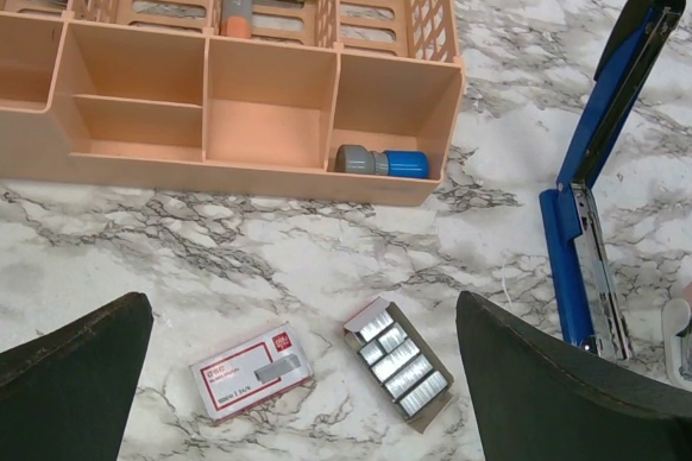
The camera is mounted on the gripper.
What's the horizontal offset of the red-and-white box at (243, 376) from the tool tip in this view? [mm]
43 mm left
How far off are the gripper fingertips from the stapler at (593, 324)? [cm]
approximately 30 cm
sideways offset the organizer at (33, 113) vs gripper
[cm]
15 cm left
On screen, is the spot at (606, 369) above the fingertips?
no
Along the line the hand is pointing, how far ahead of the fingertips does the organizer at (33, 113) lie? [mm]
approximately 149 mm
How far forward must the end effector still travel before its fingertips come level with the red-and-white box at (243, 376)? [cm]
approximately 6 cm
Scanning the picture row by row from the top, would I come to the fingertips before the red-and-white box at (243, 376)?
yes
